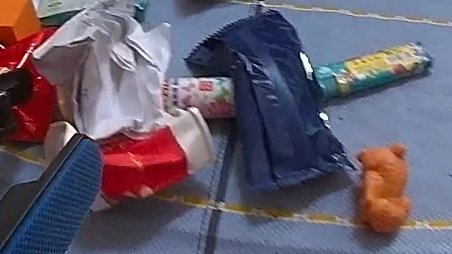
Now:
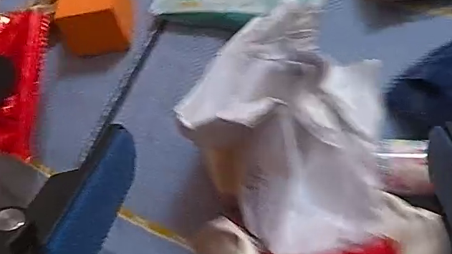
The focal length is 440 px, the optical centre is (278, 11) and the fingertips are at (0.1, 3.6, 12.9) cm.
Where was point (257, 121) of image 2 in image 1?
[81, 55]
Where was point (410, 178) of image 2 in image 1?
[194, 100]
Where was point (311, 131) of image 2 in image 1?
[117, 62]
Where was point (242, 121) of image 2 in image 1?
[68, 54]
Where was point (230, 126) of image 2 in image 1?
[62, 60]
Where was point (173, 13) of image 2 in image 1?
[45, 17]
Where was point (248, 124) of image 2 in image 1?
[74, 57]
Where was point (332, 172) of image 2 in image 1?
[132, 88]
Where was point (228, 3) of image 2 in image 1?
[81, 4]
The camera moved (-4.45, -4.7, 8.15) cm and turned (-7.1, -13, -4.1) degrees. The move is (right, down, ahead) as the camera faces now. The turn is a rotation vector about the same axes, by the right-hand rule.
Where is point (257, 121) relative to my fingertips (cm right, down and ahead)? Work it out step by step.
Same point in image 1: (81, 55)
Lens distortion: large, but it mostly cancels out here
Corrected for the turn = (81, 55) rotated by (7.1, 13, 4.1) degrees = (191, -11)
Parallax in y = -11 − 121 = -132 px
Pixels from centre = -11 − 11 = -22 px
Depth = (focal length × move down − pixels from centre × move ahead) ÷ parallax = (440 × (-4.7) − (-22) × 8.15) ÷ (-132) = (-2068 − (-179.3)) ÷ (-132) = -1888.7 ÷ (-132) = 14.3 cm
Right of the camera = (x − centre x) × depth ÷ focal length = (257 − 278) × 14.3 ÷ 440 = -0.7 cm
Down from the camera = (y − centre y) × depth ÷ focal length = (121 − 11) × 14.3 ÷ 440 = 3.6 cm
From the fingertips = (right, down, depth) − fingertips = (-0.7, 3.6, 14.3) − (0.1, 3.6, 12.9) = (-0.8, 0.0, 1.4) cm
Between the fingers? maybe
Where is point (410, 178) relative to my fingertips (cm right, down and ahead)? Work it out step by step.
Same point in image 1: (194, 100)
Lens distortion: too large to triangulate
Depth ≈ 15.6 cm
Right of the camera ≈ 5.1 cm
Down from the camera ≈ 6.5 cm
From the fingertips = (right, down, depth) − fingertips = (5.1, 6.5, 15.6) − (0.1, 3.6, 12.9) = (5.0, 2.9, 2.7) cm
Between the fingers? no
